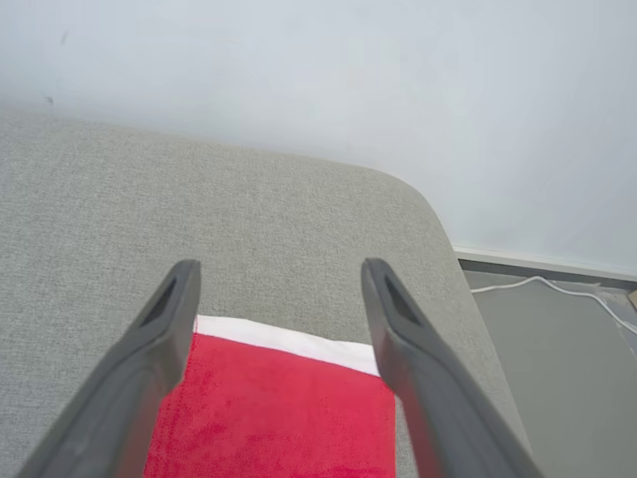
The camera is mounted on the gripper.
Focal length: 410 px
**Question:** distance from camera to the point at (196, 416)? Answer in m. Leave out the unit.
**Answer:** 0.196

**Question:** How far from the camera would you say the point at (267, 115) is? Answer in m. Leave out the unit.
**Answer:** 0.532

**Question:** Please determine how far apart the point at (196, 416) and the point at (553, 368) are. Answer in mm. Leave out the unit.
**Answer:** 807

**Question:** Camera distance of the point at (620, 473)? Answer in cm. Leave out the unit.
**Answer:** 70.3

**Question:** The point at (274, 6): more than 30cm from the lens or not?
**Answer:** yes

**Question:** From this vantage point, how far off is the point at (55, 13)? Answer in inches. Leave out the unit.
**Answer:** 15.8

